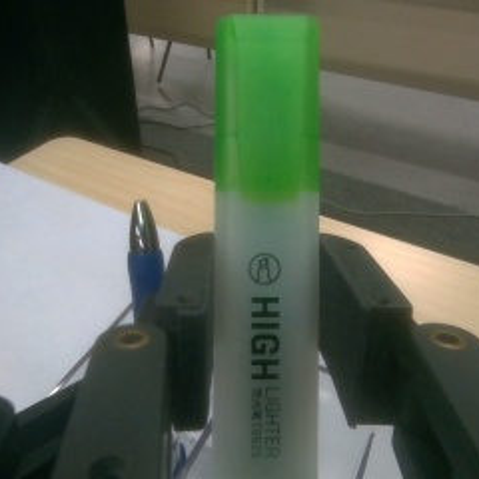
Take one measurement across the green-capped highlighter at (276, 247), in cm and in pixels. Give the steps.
True size ≈ 2.0 cm
Edges: (214, 247), (318, 247)
Size in pixels = 318 − 214 = 104 px
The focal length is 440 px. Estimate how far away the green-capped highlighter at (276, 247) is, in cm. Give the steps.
Depth = focal length × true size / size in pixels = 440 × 2.0 / 104 = 8.5 cm
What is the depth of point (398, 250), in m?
0.342
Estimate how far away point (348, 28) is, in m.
1.341
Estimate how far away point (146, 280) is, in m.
0.138
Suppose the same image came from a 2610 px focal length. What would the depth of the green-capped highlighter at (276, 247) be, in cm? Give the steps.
Depth = focal length × true size / size in pixels = 2610 × 2.0 / 104 = 50.2 cm
